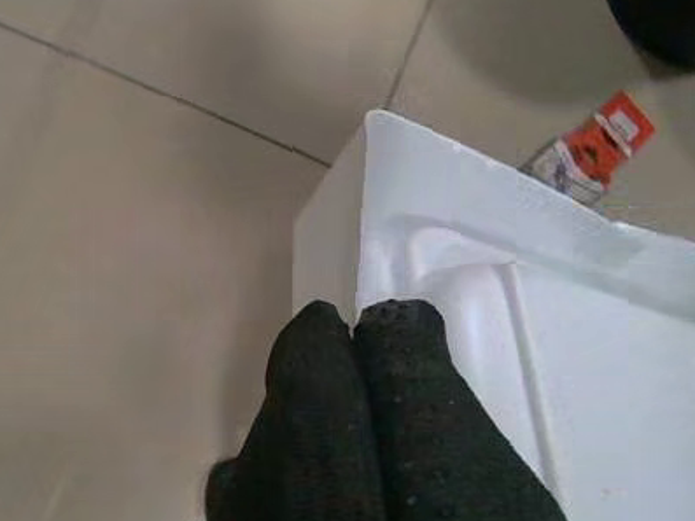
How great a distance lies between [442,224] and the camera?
13.7 cm

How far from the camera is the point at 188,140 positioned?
625 millimetres

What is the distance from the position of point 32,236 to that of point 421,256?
0.543 metres

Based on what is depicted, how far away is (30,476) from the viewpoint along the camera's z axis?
56.1 cm

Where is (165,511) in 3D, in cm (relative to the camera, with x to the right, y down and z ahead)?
(-15.1, 20.8, 57.4)

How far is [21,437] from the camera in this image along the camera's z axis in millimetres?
565

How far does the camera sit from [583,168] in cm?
66.2

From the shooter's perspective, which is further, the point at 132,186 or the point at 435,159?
the point at 132,186

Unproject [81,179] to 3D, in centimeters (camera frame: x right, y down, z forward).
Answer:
(-23.1, -7.0, 60.6)

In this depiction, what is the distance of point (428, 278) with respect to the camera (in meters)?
0.127

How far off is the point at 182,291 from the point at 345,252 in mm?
512

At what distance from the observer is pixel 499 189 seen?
141 millimetres

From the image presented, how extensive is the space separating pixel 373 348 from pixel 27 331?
22.50 inches

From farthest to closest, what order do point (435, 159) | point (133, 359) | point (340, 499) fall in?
1. point (133, 359)
2. point (435, 159)
3. point (340, 499)

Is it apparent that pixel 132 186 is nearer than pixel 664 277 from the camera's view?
No

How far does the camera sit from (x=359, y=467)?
60 millimetres

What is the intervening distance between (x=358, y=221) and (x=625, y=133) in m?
0.633

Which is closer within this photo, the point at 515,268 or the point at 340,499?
the point at 340,499

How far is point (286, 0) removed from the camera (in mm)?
660

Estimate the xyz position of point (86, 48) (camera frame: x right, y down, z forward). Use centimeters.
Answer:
(-23.1, -18.8, 62.5)

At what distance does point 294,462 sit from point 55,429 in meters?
0.576

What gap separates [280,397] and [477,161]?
0.265ft

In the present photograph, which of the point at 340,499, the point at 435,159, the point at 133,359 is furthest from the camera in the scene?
the point at 133,359
